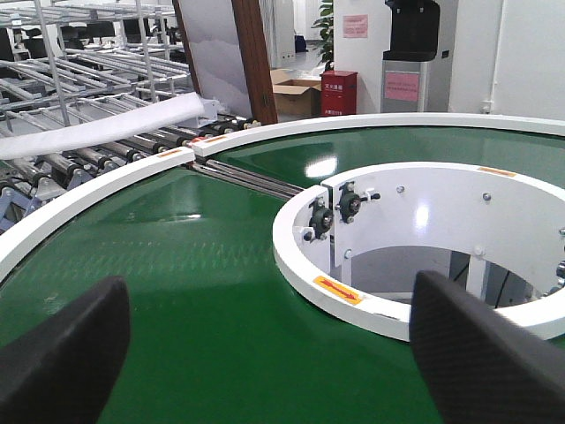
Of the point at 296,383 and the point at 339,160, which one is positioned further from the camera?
the point at 339,160

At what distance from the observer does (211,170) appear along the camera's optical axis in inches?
50.99

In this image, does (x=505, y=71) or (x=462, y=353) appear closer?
(x=462, y=353)

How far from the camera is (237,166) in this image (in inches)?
51.63

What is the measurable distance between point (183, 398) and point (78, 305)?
50.2cm

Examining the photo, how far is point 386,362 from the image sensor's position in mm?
568

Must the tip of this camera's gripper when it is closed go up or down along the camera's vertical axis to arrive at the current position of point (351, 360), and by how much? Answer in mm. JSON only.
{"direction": "down", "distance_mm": 191}

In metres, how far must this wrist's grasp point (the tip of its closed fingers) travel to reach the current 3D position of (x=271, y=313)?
0.573

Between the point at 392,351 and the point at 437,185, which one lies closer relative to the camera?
the point at 392,351

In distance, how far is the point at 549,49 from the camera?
3152 millimetres

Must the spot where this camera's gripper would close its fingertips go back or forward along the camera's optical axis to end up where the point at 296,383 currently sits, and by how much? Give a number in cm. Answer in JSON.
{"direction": "forward", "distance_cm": 42.7}

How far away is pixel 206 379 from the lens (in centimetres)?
56.4

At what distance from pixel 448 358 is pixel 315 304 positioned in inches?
23.27

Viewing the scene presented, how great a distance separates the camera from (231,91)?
2.073 m

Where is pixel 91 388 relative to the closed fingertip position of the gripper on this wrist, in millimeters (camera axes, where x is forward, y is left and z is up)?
(-24, 40, -13)

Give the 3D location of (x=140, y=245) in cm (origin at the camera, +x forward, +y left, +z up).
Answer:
(89.9, 26.9, -10.7)

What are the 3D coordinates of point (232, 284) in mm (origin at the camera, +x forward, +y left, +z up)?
(749, 67, -158)

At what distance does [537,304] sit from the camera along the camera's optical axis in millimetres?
596

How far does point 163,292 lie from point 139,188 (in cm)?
51.9

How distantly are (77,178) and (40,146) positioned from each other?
0.907 feet

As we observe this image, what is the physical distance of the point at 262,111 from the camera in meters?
2.023

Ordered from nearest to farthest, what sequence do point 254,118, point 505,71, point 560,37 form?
point 254,118, point 560,37, point 505,71

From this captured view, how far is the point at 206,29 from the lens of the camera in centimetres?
201.6

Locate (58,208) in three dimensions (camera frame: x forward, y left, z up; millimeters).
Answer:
(1004, 487, -36)

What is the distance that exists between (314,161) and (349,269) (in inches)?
13.84

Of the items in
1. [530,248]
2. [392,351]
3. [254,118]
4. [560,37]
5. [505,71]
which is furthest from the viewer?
[505,71]

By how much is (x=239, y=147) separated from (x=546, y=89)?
2860mm
